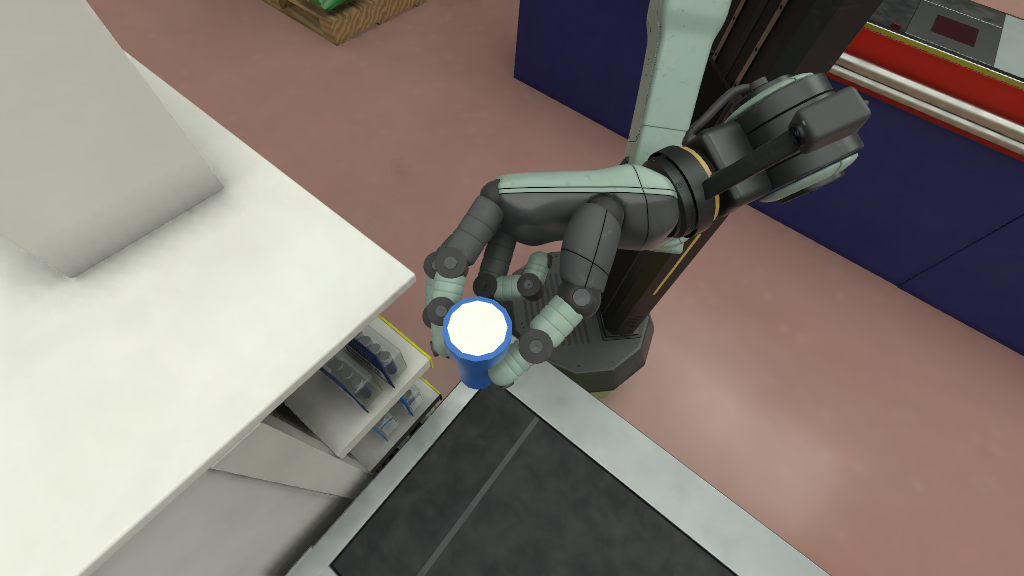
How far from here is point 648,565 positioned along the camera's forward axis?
1.845 feet

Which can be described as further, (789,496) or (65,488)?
(789,496)

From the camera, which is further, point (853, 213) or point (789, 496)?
point (853, 213)

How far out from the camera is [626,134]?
7.587 feet

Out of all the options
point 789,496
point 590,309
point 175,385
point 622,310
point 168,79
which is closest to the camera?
point 590,309

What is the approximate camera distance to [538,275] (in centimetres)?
29.7

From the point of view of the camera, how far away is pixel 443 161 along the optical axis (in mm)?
2136

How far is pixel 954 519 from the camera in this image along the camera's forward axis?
1436 mm

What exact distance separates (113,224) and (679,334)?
5.747ft

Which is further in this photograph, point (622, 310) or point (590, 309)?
point (622, 310)

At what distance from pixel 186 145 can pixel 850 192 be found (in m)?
2.309

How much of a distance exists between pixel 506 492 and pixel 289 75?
2712 millimetres

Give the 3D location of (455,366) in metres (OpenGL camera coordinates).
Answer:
(-0.220, -0.305, -1.582)

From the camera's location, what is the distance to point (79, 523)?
0.258 meters

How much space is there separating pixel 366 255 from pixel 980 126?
207.9 centimetres

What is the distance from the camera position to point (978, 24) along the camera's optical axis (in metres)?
1.469

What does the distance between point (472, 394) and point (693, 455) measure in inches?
46.32

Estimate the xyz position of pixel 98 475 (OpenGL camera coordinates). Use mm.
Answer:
(-276, -125, -272)

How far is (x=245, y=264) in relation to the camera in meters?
0.361

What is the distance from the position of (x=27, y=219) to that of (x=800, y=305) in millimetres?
2275

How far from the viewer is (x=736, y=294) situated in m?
1.850

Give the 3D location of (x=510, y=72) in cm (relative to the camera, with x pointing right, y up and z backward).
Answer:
(-0.9, 136.3, -257.4)

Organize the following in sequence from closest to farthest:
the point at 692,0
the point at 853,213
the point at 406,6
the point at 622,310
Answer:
the point at 692,0
the point at 622,310
the point at 853,213
the point at 406,6
